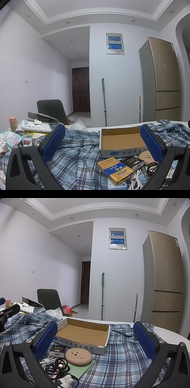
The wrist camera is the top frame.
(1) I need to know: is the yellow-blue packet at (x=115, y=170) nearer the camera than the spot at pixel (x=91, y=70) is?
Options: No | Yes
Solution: Yes
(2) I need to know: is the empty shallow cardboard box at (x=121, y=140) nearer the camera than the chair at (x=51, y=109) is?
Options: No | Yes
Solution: Yes
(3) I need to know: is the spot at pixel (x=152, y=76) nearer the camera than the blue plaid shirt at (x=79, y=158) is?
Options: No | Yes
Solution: No
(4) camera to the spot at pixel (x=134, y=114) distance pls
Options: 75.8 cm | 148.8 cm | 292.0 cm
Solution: 148.8 cm
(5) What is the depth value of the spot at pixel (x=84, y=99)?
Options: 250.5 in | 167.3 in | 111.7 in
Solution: 167.3 in
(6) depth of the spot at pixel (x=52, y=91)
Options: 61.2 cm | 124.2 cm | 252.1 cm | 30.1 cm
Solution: 252.1 cm
